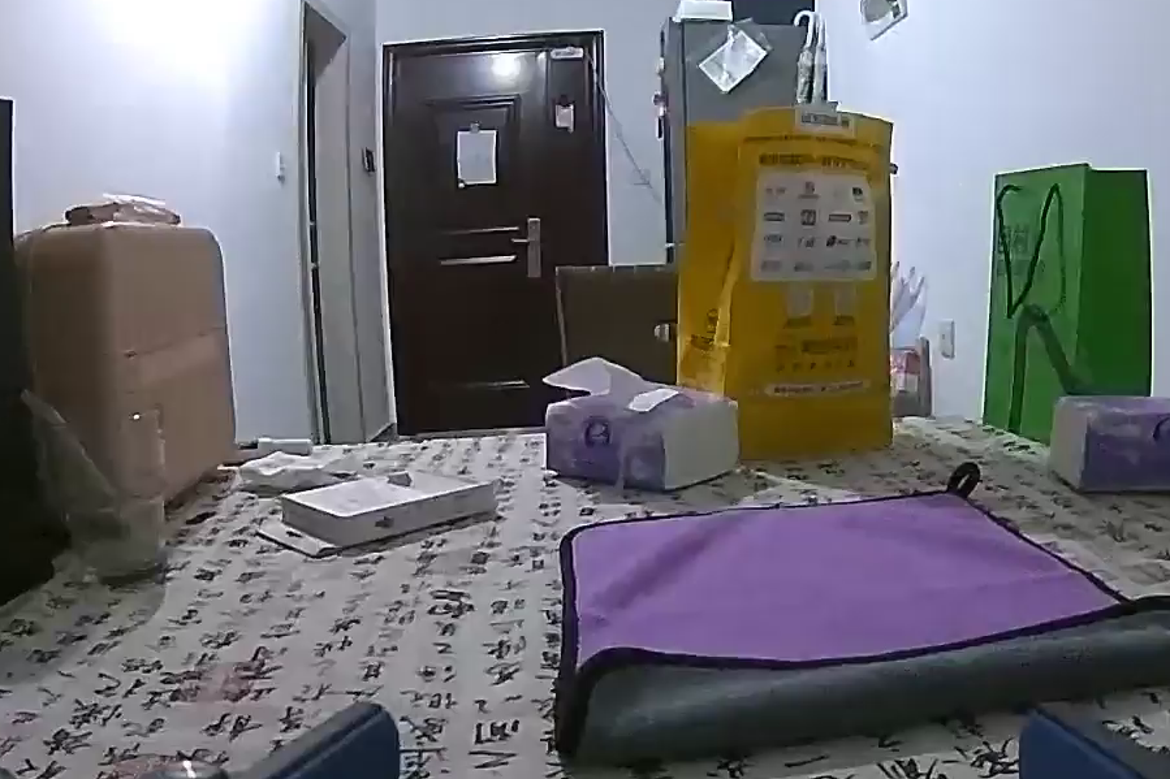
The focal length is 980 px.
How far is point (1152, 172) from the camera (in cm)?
135.6
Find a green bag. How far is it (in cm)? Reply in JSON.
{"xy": [1067, 324], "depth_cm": 86.9}
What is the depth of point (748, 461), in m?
0.86
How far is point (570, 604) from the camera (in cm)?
50.7
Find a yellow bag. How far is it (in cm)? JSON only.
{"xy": [785, 242], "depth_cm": 81.0}
